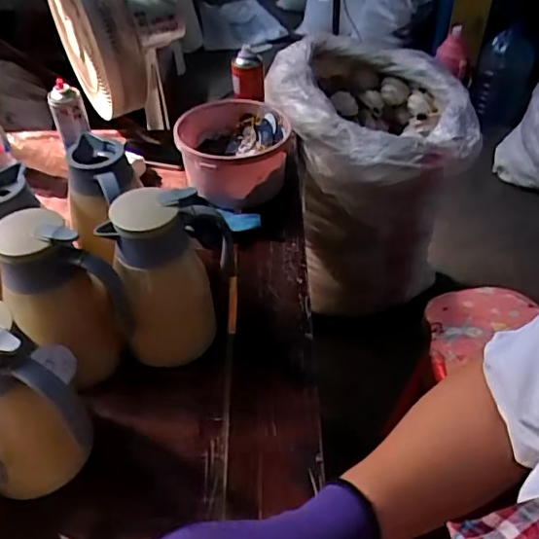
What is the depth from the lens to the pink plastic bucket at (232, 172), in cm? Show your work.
Edges: (172, 135), (291, 135)
Physical size parallel to the image plane ≈ 24.4 cm
Apparent size = 291 − 172 = 119 px
Focal length ≈ 550 px
Depth = focal length × physical size ÷ apparent size = 550 × 24.4 ÷ 119 = 112.8 cm
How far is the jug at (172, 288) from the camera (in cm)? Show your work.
Edges: (159, 188), (159, 367)
Physical size parallel to the image plane ≈ 25.0 cm
Apparent size = 367 − 188 = 179 px
Depth = focal length × physical size ÷ apparent size = 550 × 25.0 ÷ 179 = 76.8 cm
